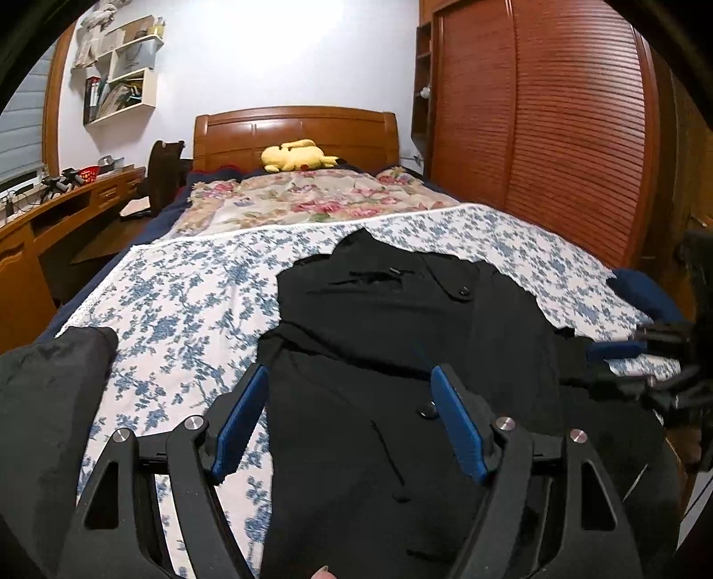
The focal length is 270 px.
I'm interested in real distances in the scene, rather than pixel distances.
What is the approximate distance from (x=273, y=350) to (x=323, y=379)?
0.07 metres

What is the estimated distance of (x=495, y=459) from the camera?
2.46 inches

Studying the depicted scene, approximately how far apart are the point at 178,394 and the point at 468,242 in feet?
2.36

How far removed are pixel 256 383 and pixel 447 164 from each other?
1.67m

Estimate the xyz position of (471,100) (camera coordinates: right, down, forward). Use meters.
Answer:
(0.643, -1.060, 1.062)

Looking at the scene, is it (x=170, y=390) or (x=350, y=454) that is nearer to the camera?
(x=350, y=454)

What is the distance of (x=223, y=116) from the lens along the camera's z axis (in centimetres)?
135.8

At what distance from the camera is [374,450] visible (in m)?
0.21

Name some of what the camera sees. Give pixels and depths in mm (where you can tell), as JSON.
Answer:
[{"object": "blue-flowered bedspread", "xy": [178, 302], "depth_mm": 402}, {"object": "dark grey garment", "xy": [44, 400]}, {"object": "floral quilt", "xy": [304, 201]}, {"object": "slatted wardrobe", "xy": [558, 133], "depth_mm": 661}, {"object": "large black coat", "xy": [400, 337], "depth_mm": 351}, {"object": "yellow plush toy", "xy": [293, 155], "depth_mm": 1443}]

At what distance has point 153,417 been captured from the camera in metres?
0.22

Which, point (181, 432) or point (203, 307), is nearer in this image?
point (181, 432)

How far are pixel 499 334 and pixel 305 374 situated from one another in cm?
27.6

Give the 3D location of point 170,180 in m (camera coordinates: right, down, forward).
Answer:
(-0.894, -0.606, 1.064)

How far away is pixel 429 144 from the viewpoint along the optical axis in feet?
4.90

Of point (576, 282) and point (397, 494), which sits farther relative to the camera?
point (576, 282)

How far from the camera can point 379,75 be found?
1495 millimetres

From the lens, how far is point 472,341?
1.142 feet

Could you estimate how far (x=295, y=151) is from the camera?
145.1 centimetres
